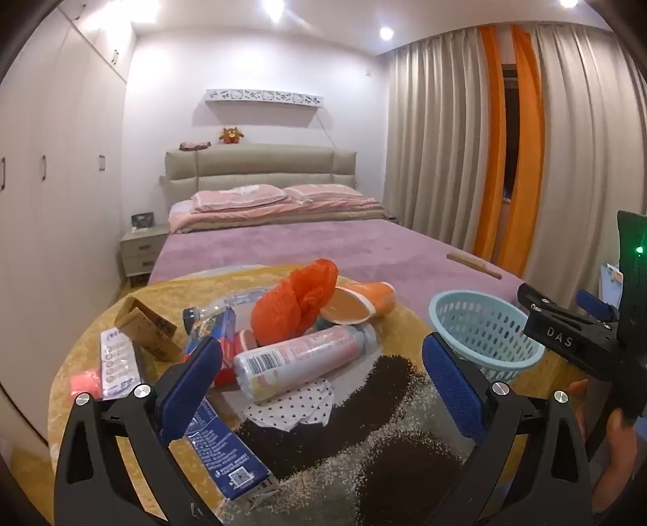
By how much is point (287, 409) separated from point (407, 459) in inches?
5.27

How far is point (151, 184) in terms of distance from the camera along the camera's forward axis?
188.1 cm

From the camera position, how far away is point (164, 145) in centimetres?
179.5

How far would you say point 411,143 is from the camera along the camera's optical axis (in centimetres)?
232.3

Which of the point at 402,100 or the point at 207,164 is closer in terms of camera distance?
the point at 207,164

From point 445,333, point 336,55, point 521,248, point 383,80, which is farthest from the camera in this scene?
point 383,80

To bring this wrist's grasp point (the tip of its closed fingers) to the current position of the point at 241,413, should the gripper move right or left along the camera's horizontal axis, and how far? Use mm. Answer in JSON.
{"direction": "left", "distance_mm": 85}

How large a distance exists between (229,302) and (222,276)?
17.4cm

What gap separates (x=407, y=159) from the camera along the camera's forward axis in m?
2.45

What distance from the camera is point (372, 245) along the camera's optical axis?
1.40 m

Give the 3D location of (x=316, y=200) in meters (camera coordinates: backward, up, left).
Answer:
(-1.903, 0.528, 0.059)

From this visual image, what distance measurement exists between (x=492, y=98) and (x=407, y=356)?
2304mm

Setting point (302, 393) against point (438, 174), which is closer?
point (302, 393)

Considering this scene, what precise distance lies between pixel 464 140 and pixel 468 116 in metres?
0.24

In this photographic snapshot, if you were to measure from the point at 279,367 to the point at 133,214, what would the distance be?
2.54 m

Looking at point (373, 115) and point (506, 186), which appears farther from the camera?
point (373, 115)

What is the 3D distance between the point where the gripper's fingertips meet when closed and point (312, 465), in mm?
153

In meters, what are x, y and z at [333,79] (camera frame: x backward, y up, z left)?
(-2.224, 2.119, -0.116)

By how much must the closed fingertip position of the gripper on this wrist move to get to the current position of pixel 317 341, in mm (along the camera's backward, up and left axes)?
(-138, -47, 6)

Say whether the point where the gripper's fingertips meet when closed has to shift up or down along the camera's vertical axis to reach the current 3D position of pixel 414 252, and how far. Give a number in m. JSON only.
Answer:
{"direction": "up", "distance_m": 0.122}

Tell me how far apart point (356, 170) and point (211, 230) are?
6.262ft

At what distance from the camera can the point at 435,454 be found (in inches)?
7.01

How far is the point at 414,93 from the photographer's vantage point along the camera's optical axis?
2073 mm

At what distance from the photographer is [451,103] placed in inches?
69.51

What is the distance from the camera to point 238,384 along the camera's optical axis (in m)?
0.25

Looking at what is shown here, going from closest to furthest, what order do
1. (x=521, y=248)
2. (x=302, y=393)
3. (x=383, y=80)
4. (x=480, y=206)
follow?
(x=302, y=393) → (x=521, y=248) → (x=480, y=206) → (x=383, y=80)

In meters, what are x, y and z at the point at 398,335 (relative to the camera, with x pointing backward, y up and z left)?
(-0.347, -0.099, -0.111)
